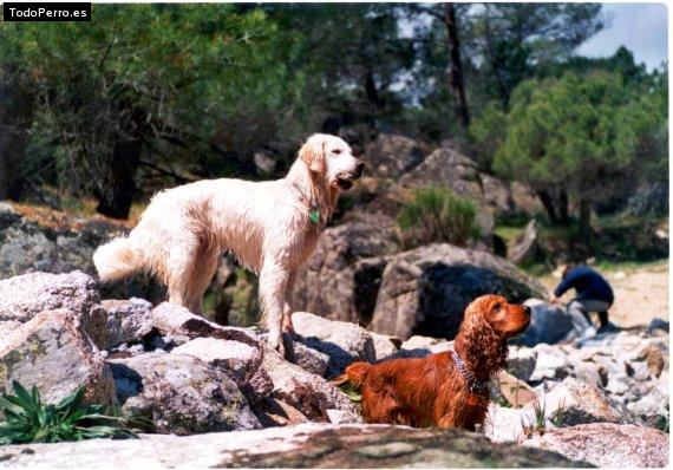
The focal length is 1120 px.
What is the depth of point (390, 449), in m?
5.430
